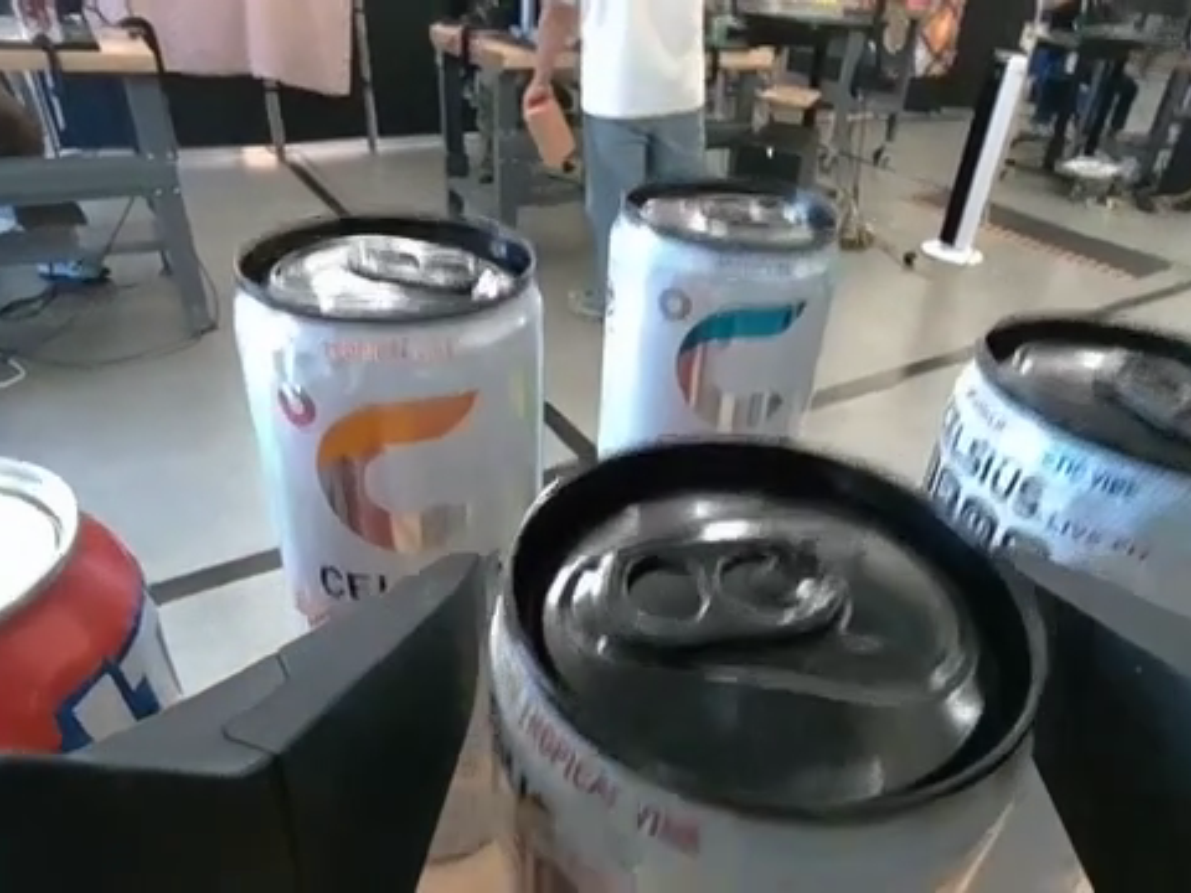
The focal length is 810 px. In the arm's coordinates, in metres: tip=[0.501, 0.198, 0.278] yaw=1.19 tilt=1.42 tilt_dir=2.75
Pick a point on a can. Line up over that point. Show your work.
Can: pixel (758, 651)
Spot straight below the gripper: (737, 593)
Offset right in the image ≈ -0.001 m
Offset up in the image ≈ -0.023 m
Image right, in the arm's axes = (cos(yaw), sin(yaw)) = (cos(1.19), sin(1.19)) = (0.372, 0.928)
Image up, in the arm's axes = (-sin(yaw), cos(yaw)) = (-0.928, 0.372)
Move = offset right × image right + offset up × image up = -0.001 × (0.372, 0.928) + (-0.023) × (-0.928, 0.372) = (0.021, -0.009) m
New position = tip + move = (0.501, 0.198) + (0.021, -0.009) = (0.522, 0.189) m
Distance to move = √(0.021² + (-0.009)²) = 0.023 m
Lined up already (within 0.02 m)? 0.023 ≥ 0.02, so no
